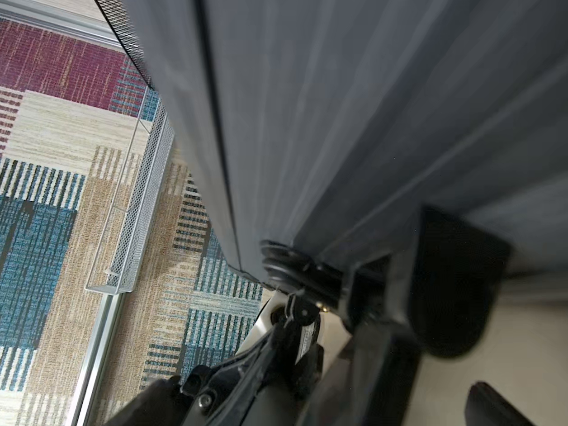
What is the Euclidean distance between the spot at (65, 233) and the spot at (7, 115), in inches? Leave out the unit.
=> 10.1
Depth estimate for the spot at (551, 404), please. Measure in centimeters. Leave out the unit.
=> 10.4
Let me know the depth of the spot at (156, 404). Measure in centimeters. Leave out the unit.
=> 8.9
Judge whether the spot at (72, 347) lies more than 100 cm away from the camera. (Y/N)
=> N
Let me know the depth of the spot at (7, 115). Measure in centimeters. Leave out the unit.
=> 70.2
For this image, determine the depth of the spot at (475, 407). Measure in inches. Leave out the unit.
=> 3.2
